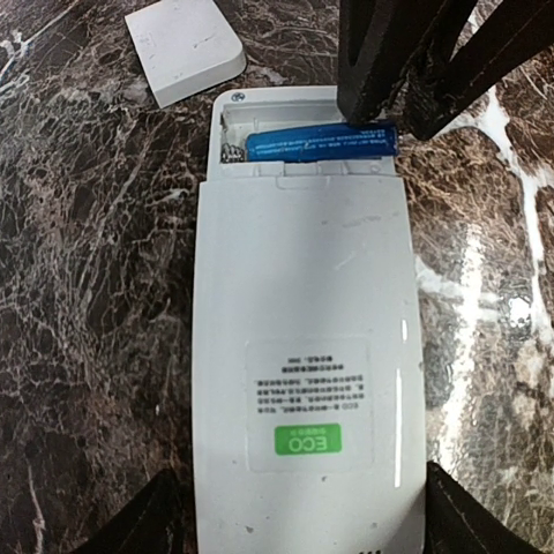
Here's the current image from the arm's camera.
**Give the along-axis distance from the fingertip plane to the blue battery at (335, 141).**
approx. 4.4 centimeters

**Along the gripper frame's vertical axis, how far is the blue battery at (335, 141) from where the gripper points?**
up by 7.9 centimeters

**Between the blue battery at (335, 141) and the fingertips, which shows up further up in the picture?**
the blue battery at (335, 141)

